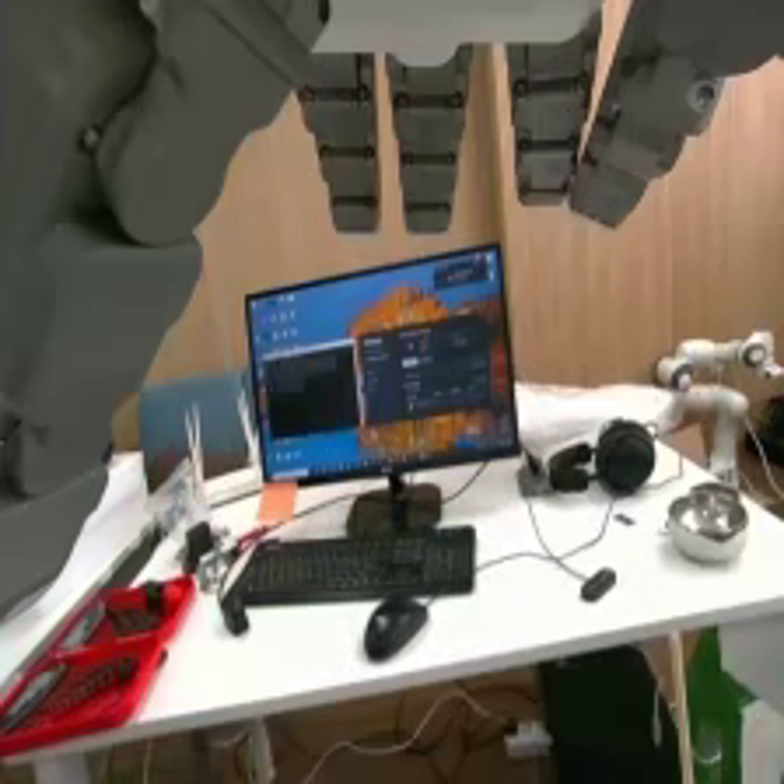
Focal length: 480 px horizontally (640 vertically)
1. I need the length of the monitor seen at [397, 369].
I'd say 541 mm.
